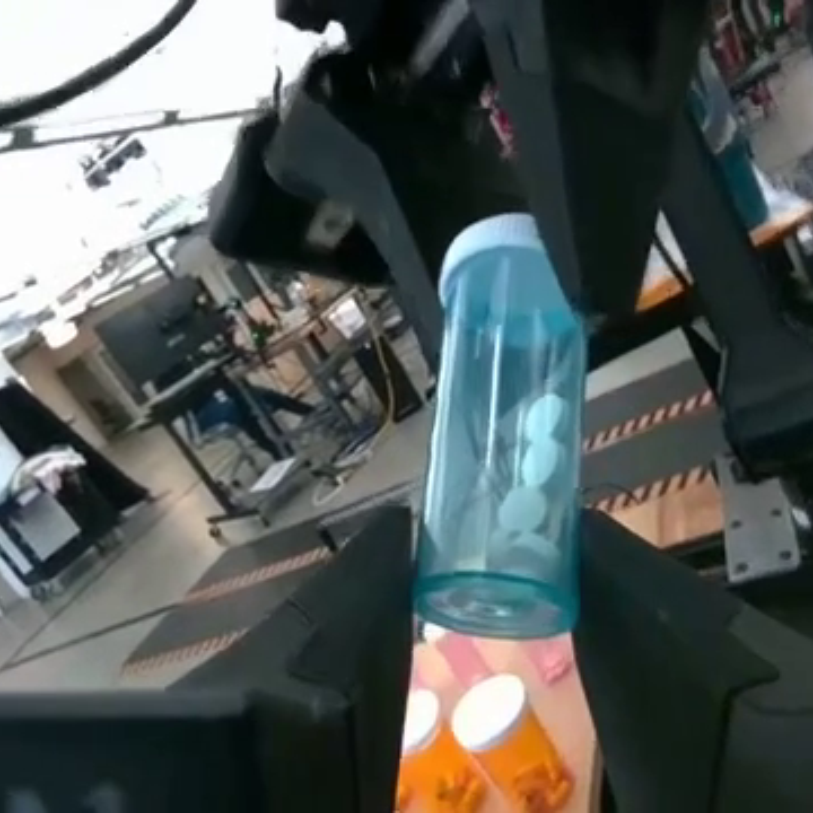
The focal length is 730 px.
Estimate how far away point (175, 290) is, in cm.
413.2
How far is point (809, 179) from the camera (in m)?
1.013
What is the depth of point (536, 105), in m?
0.113
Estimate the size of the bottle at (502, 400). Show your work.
Actual size ≈ 6.4 cm
Endpoints: (494, 635), (510, 215)
Apparent size = √((510 − 494)² + (635 − 215)²) = 420 px
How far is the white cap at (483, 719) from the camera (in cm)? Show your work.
Actual size ≈ 4.6 cm
Endpoints: (459, 744), (520, 683)
Apparent size = √((520 − 459)² + (744 − 683)²) = 86 px
Distance = focal length × actual size ÷ apparent size = 730 × 4.6 ÷ 86 = 39.0 cm
